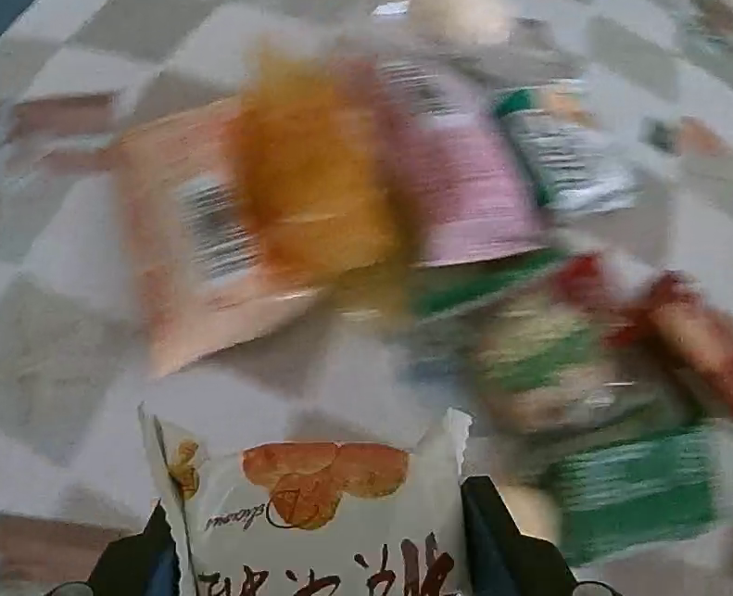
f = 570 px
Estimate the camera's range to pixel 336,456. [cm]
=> 10 centimeters
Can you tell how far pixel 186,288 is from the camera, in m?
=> 0.18 meters
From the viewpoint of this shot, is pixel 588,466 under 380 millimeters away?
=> Yep
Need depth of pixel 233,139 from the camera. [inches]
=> 8 inches
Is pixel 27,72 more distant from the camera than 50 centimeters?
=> Nope
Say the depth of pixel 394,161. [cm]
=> 21 centimeters
